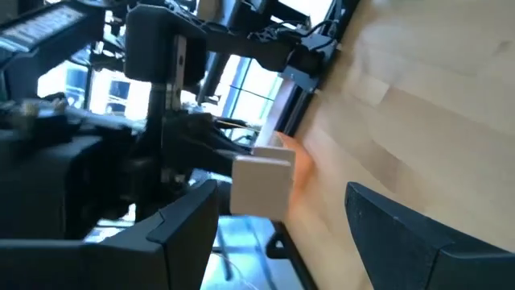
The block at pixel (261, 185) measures 3 cm across.
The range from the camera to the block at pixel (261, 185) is 15 cm.
